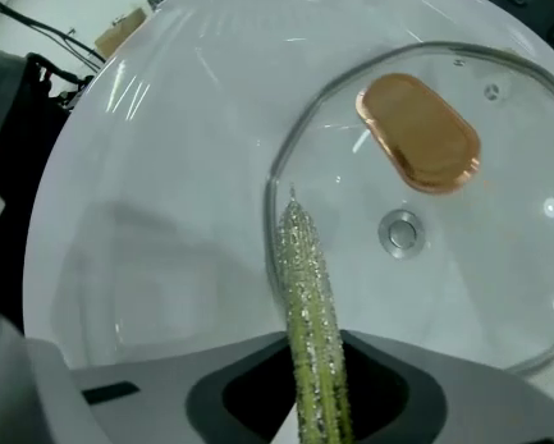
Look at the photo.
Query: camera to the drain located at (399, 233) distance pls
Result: 19.7 cm
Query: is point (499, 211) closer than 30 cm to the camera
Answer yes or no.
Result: yes
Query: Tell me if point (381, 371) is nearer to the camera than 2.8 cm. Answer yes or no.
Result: no
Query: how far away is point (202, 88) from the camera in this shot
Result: 21.0 cm
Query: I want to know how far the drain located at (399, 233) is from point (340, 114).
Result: 15.7 cm
